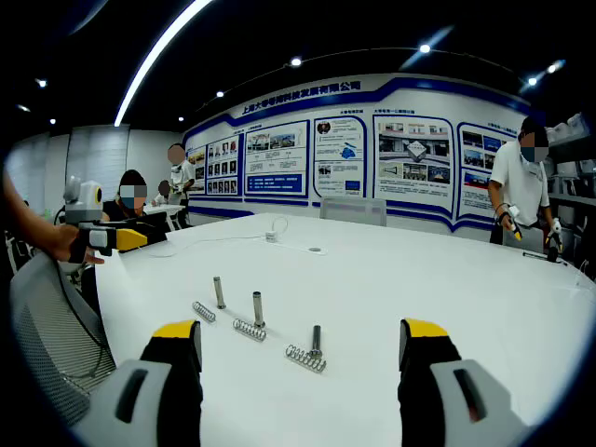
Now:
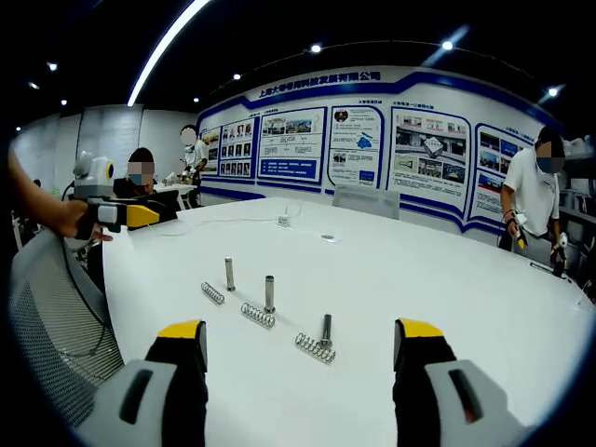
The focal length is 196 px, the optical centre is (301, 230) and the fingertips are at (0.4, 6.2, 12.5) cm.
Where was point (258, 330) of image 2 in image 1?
[250, 343]
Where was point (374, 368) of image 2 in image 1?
[367, 374]
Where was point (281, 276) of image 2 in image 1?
[270, 291]
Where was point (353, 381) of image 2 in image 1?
[345, 387]
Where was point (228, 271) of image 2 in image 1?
[217, 289]
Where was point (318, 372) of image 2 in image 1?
[309, 380]
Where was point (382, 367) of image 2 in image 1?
[374, 372]
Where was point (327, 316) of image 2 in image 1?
[316, 327]
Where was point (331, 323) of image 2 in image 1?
[321, 333]
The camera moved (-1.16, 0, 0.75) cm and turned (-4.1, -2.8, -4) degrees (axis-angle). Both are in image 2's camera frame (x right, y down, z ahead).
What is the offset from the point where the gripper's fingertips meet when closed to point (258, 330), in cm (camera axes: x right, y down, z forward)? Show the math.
In image 1: (250, 343)
Lens distortion: too large to triangulate
Estimated depth ~ 23.0 cm
Right of the camera ~ -5.7 cm
Down from the camera ~ 13.1 cm
From the fingertips = (right, down, depth) - fingertips = (-5.7, 13.1, 23.0) - (0.4, 6.2, 12.5) = (-6.1, 6.9, 10.5) cm
If I closed now, would that point be between the fingertips? no
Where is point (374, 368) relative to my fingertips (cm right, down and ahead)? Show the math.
In image 1: (367, 374)
Lens distortion: too large to triangulate
Estimated depth ~ 17.4 cm
Right of the camera ~ 8.5 cm
Down from the camera ~ 15.9 cm
From the fingertips = (right, down, depth) - fingertips = (8.5, 15.9, 17.4) - (0.4, 6.2, 12.5) = (8.1, 9.7, 4.9) cm
If I closed now, would that point be between the fingertips? no
